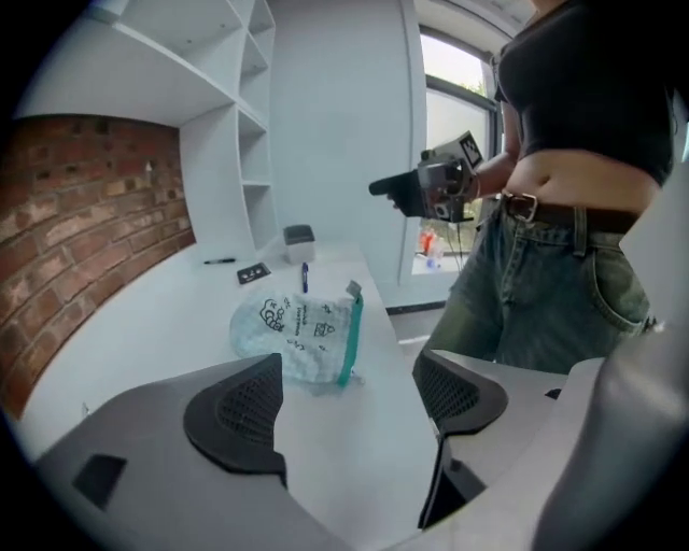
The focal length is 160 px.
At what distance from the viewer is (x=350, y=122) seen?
25.95 inches

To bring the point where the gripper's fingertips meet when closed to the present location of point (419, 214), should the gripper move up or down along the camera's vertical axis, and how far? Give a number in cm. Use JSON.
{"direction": "up", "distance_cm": 16.8}

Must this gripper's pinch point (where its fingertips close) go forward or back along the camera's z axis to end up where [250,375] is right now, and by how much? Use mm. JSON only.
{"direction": "back", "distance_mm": 56}

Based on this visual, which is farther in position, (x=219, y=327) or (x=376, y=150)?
(x=376, y=150)

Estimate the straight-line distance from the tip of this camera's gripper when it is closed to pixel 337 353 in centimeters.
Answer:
9.7

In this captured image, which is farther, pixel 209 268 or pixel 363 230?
pixel 363 230

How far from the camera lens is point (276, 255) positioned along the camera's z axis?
0.519 meters

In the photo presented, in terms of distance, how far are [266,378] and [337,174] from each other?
3.003 ft

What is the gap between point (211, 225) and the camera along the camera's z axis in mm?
437

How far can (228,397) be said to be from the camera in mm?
39

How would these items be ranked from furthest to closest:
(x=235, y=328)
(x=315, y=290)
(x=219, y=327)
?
(x=315, y=290), (x=219, y=327), (x=235, y=328)

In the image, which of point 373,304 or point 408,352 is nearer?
point 373,304

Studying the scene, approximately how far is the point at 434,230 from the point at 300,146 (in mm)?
1233

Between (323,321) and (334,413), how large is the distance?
0.421 ft

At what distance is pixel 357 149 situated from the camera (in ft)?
2.400

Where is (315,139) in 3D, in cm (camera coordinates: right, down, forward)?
(-17.0, -67.9, 67.7)

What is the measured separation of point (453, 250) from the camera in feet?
4.728

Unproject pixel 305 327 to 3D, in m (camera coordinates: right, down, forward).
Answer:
(-0.067, 0.081, 0.233)

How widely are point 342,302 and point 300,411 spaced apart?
177mm

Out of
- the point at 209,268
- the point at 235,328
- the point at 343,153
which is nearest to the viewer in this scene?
the point at 235,328

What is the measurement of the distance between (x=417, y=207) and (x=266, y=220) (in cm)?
66.6

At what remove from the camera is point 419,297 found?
4.203 feet

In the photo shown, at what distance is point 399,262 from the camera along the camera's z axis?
1094 millimetres

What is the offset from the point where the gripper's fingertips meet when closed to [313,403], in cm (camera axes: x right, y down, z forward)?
(-4.7, 8.8, 3.8)

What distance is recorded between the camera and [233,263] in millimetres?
485

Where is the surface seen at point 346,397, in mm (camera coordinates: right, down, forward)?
(-4, 138, 156)

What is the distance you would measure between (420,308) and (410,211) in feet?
4.079
